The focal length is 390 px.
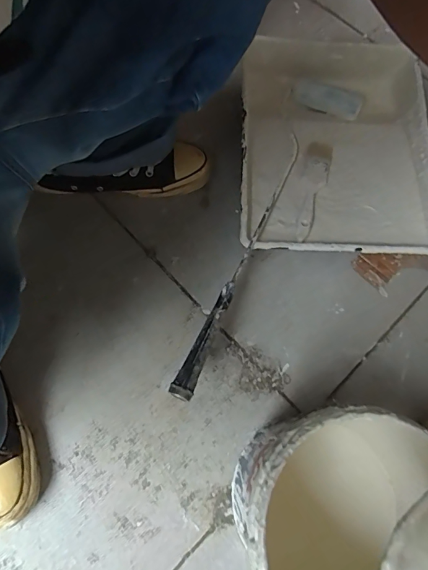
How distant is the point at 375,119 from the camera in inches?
24.45

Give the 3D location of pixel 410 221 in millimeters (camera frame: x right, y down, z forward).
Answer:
(285, -93, 556)

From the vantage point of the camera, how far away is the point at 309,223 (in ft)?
1.75

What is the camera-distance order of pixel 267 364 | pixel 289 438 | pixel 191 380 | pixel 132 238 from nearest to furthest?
1. pixel 289 438
2. pixel 191 380
3. pixel 267 364
4. pixel 132 238

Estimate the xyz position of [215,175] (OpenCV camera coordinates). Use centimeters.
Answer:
(0.3, -17.4, 60.3)

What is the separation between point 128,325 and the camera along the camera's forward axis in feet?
1.69

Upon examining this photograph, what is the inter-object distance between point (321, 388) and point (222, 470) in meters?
0.16

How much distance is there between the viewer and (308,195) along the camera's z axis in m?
0.56

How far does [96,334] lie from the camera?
51.5 cm

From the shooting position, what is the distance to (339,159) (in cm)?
60.5

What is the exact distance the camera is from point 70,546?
1.419 feet

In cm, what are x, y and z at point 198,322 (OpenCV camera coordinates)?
(-2.1, 5.0, 52.8)

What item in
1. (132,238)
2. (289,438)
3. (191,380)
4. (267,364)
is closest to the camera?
(289,438)

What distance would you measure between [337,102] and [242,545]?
639 mm

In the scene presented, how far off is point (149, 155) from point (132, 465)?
1.260ft

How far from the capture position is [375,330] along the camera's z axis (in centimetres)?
52.9

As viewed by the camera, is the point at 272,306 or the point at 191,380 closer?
the point at 191,380

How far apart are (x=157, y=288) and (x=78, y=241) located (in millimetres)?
142

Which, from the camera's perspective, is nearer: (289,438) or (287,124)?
(289,438)

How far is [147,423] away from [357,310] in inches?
12.49

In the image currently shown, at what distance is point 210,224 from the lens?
585mm

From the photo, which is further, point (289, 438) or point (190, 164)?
point (190, 164)

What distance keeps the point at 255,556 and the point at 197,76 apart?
0.37 m
